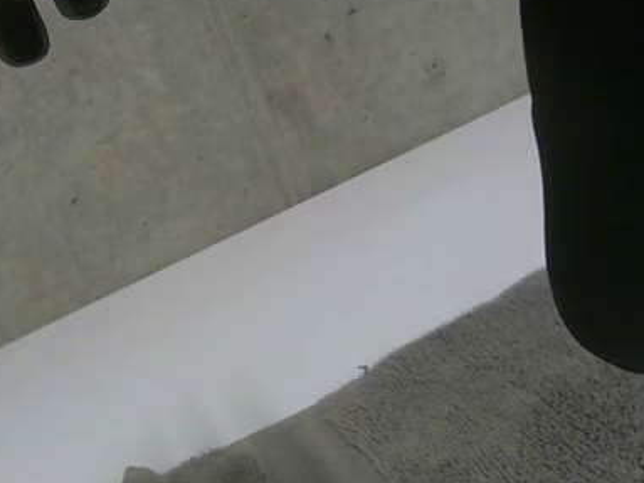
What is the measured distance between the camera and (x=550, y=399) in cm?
28.3

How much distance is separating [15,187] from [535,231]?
46.2 cm

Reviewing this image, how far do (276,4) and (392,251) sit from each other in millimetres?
328

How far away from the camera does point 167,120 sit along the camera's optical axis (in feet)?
2.139

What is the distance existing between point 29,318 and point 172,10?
333mm

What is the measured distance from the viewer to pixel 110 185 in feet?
2.101

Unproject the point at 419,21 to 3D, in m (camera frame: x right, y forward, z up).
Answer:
(0.109, 0.743, 0.249)

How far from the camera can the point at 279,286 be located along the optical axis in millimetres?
506

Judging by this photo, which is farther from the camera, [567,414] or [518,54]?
[518,54]

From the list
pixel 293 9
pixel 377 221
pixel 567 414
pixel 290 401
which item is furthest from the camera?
pixel 293 9

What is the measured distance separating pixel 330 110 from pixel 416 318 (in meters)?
0.389

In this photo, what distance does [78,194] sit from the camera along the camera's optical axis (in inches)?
24.80

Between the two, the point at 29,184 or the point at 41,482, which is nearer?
the point at 41,482

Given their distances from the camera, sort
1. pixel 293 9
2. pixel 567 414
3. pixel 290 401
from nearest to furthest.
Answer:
pixel 567 414 < pixel 290 401 < pixel 293 9

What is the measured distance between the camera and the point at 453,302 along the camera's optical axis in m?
0.386

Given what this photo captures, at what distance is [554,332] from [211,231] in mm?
432

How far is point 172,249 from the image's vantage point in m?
0.676

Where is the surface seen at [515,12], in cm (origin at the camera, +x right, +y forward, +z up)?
(23.1, 79.4, 27.4)

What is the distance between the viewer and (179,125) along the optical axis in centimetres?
65.7

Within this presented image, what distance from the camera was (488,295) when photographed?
1.240 ft

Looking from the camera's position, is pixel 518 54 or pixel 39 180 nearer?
pixel 39 180

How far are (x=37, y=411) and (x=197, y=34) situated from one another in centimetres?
38.7

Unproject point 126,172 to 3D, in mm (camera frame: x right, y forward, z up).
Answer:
(-194, 645, 69)
